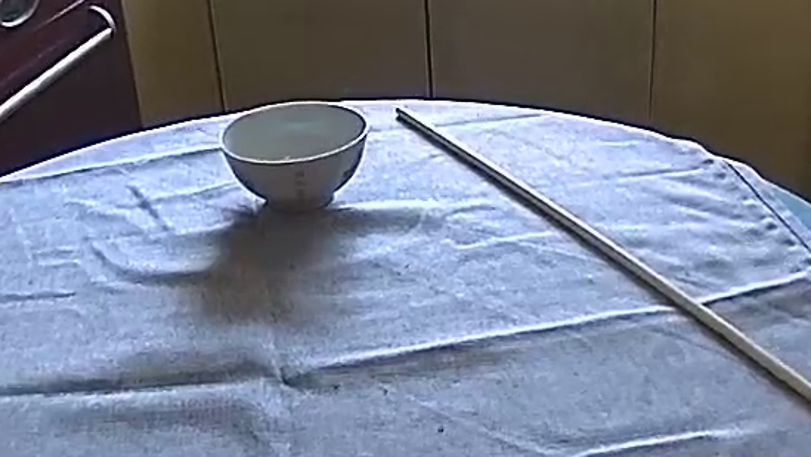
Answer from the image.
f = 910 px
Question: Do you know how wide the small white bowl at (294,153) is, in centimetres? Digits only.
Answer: 11

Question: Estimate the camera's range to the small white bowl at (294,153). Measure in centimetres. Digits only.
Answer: 72

